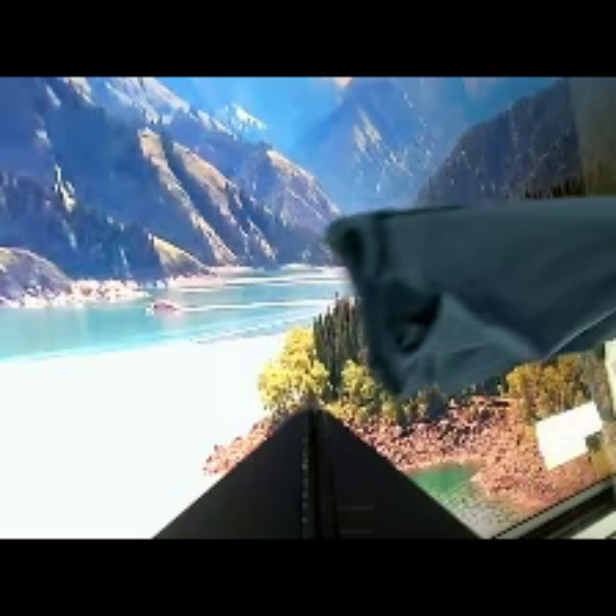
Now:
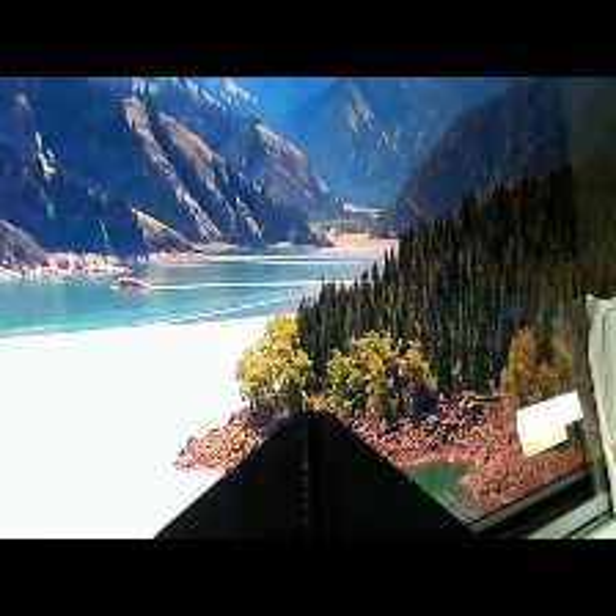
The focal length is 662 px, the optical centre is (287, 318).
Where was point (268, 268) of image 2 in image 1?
[283, 288]
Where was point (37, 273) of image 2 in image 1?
[61, 300]
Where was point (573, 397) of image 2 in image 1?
[591, 408]
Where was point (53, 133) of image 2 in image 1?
[72, 166]
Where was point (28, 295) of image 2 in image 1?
[54, 321]
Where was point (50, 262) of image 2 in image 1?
[74, 289]
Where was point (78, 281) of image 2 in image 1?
[101, 307]
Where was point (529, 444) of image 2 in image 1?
[548, 456]
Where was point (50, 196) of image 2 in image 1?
[72, 227]
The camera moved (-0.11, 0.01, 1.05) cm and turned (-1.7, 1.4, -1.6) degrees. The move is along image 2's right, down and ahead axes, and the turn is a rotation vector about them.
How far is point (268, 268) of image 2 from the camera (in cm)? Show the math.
Match in image 1: (283, 288)
Lens distortion: small
With the camera's turn undone = (283, 288) rotated by (1.7, -1.4, 1.6) degrees = (268, 268)
Disparity in x = 268 - 268 = 0 px, too small to triangulate
Depth ≈ 49.8 cm
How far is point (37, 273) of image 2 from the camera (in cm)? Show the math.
Match in image 1: (61, 300)
Lens distortion: small
With the camera's turn undone = (61, 300) rotated by (1.7, -1.4, 1.6) degrees = (43, 273)
Disparity in x = 43 - 37 = 6 px, too small to triangulate
Depth ≈ 39.0 cm
